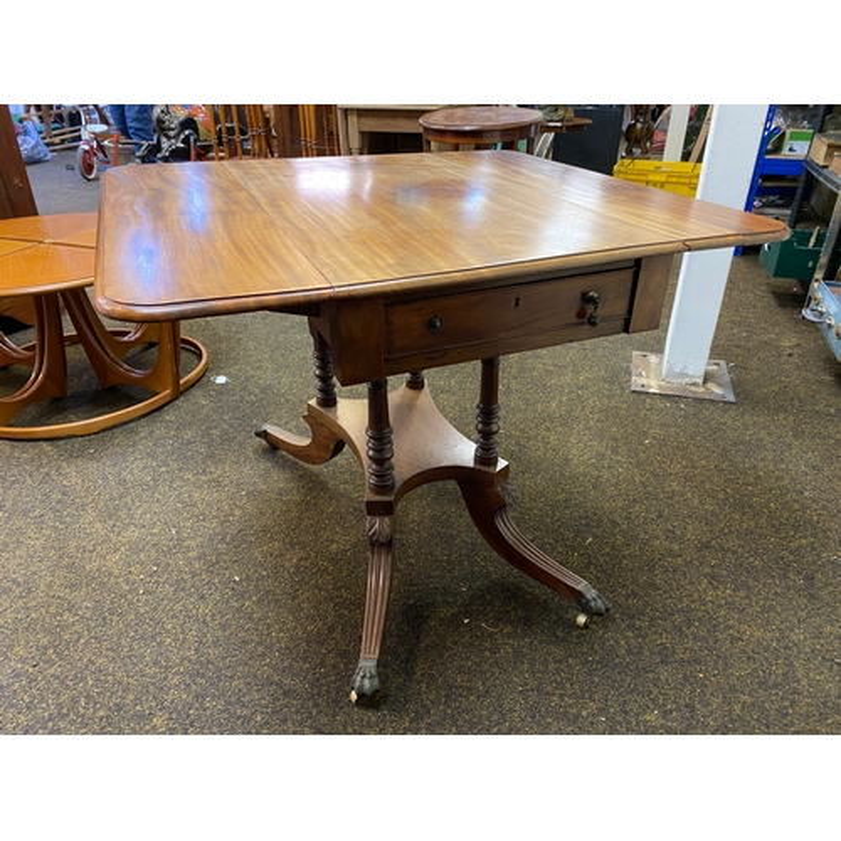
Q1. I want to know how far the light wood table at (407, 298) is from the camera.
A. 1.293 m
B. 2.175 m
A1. A

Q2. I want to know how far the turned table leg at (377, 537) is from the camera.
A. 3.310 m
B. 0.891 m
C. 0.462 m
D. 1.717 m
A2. D

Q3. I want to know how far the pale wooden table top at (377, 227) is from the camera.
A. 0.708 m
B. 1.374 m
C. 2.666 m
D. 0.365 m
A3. B

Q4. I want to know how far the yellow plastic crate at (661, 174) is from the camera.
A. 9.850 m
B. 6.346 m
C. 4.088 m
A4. C

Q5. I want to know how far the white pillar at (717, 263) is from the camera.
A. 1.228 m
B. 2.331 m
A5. B

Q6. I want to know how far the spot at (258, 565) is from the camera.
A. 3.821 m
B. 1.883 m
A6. B

